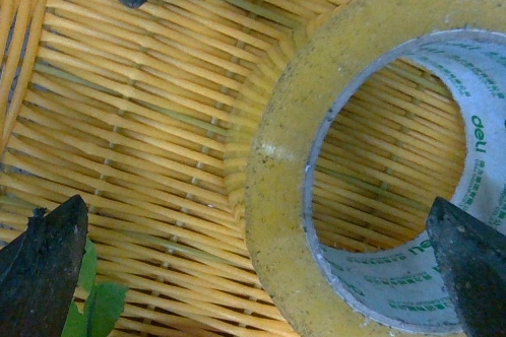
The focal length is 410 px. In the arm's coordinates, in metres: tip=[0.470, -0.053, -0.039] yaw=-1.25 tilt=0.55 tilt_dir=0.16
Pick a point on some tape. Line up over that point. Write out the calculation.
Tape: at (298, 193)
Spot straight below the gripper: (256, 211)
Offset right in the picture ≈ 0.009 m
Offset up in the picture ≈ 0.005 m
Picture right, in the arm's axes = (cos(yaw), sin(yaw)) = (cos(-1.25), sin(-1.25)) = (0.315, -0.949)
Picture up, in the arm's axes = (-sin(yaw), cos(yaw)) = (0.949, 0.315)
Move = offset right * picture right + offset up * picture up = 0.009 * (0.315, -0.949) + 0.005 * (0.949, 0.315) = (0.008, -0.007) m
New position = tip + move = (0.470, -0.053) + (0.008, -0.007) = (0.478, -0.060) m
Length of the move = sqrt(0.008^2 + (-0.007)^2) = 0.011 m
Lined up to begin with (within 0.02 m)? 0.011 < 0.02, so yes
